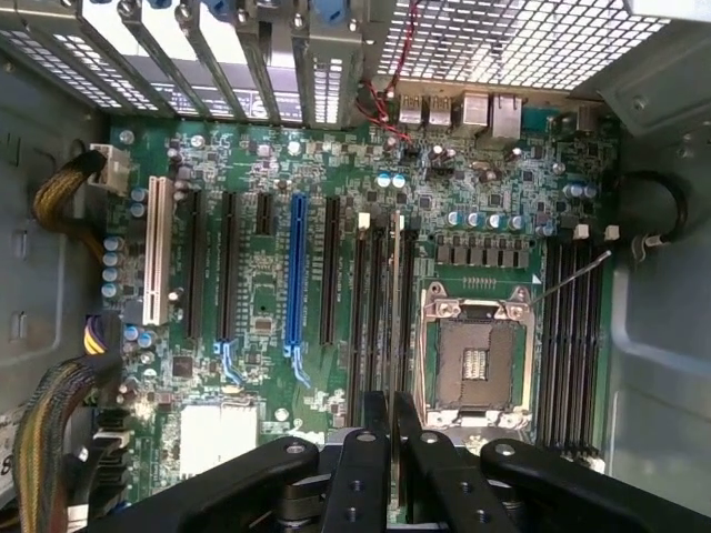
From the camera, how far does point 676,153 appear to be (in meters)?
0.238

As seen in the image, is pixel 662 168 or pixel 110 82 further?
pixel 662 168

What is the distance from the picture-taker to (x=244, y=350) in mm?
270

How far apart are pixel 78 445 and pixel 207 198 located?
166 mm

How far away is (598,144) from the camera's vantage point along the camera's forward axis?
0.936 ft

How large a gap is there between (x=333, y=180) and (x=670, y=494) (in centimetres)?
25.8

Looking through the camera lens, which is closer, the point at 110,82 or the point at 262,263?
the point at 110,82

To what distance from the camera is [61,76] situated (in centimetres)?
20.6

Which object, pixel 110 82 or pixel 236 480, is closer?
pixel 236 480

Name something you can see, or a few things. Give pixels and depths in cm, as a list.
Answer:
- big green motherboard (254,307): 27.0 cm

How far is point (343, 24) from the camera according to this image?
0.527ft

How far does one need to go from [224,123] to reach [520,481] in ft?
0.816

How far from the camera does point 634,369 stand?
266 millimetres

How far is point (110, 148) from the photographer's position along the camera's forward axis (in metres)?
0.238

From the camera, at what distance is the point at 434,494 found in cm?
8.4

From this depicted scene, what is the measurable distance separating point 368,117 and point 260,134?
0.067m

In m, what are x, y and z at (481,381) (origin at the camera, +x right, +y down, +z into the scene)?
(0.081, 0.070, 0.279)

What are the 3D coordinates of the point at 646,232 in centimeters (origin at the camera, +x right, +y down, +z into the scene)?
(17.5, -2.3, 26.1)
